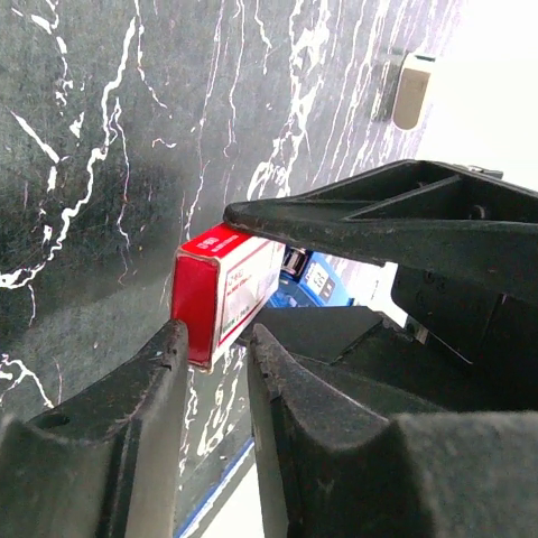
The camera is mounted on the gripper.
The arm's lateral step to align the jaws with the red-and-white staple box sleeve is 0.003 m right.
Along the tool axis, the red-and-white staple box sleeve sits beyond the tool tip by 0.009 m.
